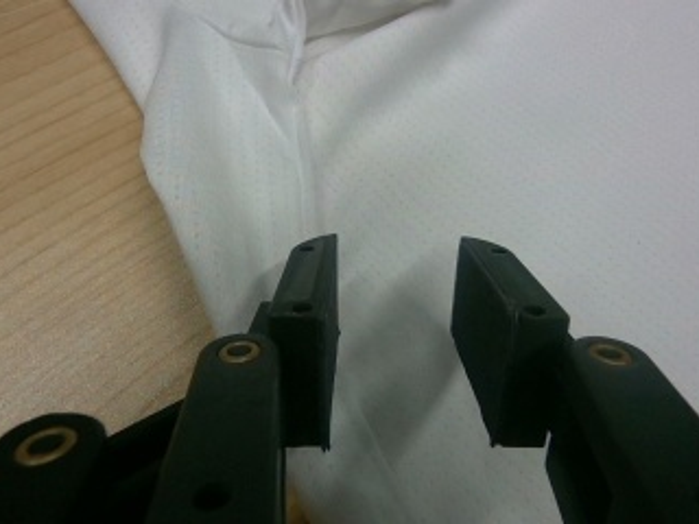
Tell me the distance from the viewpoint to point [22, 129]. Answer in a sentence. Its depth is about 124 mm.
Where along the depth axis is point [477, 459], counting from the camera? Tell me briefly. 90 mm from the camera.
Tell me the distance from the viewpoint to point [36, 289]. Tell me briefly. Estimated at 108 mm.
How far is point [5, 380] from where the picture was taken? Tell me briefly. Close to 99 mm.
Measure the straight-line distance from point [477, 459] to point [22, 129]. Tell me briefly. Around 136 mm.
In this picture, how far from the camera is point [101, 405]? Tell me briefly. Close to 100 mm.
